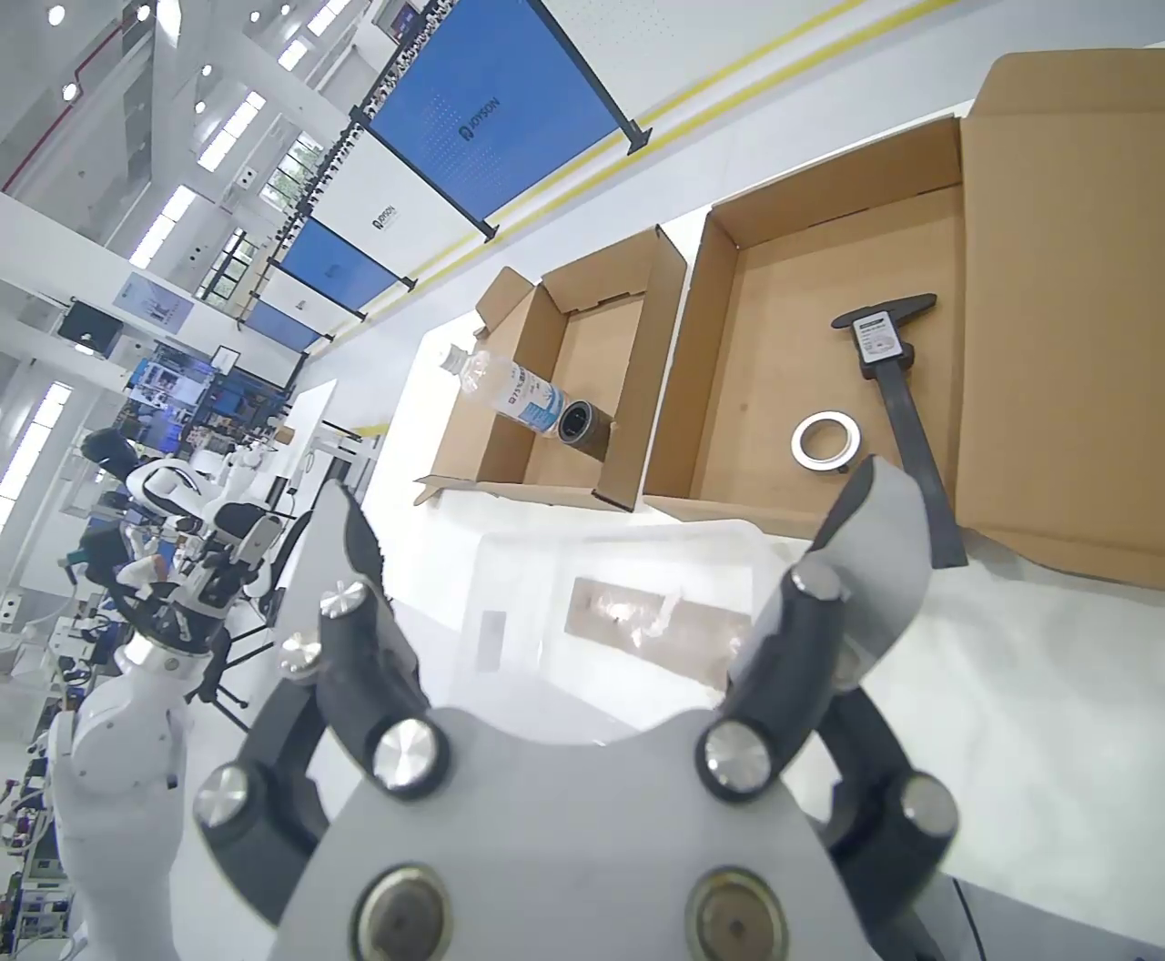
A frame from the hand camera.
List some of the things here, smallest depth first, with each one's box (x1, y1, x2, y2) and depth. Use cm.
- brown packaged item: [565, 578, 752, 692]; 36.4 cm
- black cylindrical part: [558, 400, 613, 461]; 44.9 cm
- white plastic bin: [451, 521, 786, 743]; 49.3 cm
- clear plastic bottle: [441, 345, 571, 434]; 49.5 cm
- small open cardboard box: [416, 227, 686, 511]; 60.6 cm
- white partition panel: [545, 0, 838, 117]; 195.9 cm
- blue partition panel: [370, 0, 617, 219]; 238.5 cm
- white partition panel: [313, 132, 475, 277]; 346.9 cm
- blue partition panel: [279, 218, 399, 311]; 431.0 cm
- white partition panel: [260, 268, 354, 334]; 496.9 cm
- blue partition panel: [246, 300, 321, 351]; 546.8 cm

